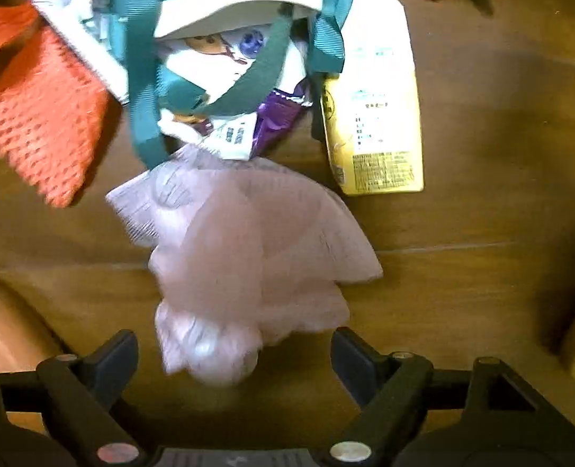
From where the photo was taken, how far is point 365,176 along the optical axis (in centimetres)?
19.4

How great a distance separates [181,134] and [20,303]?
18.6 cm

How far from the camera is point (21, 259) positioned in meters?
0.240

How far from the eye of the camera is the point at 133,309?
0.260 metres

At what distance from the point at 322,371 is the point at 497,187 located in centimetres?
18.5

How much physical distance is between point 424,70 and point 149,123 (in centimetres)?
16.2

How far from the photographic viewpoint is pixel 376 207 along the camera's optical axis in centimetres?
24.3

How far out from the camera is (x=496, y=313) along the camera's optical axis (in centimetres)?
28.1

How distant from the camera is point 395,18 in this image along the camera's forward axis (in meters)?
0.169

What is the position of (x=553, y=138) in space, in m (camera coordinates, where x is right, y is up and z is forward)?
(0.198, 0.069, 0.237)

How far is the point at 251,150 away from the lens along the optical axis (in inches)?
7.92

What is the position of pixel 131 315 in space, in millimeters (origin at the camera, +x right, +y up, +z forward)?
(-110, -58, 262)

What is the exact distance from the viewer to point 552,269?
274mm

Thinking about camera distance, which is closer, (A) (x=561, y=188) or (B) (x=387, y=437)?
(B) (x=387, y=437)

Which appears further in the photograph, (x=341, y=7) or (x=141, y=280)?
(x=141, y=280)

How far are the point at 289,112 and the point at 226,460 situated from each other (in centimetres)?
16.5

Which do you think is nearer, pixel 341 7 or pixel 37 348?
pixel 341 7

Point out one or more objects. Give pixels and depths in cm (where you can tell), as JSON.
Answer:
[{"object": "crumpled pink net", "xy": [240, 249]}, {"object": "yellow carton", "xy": [377, 122], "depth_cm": 18.5}, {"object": "orange net", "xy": [44, 122]}]
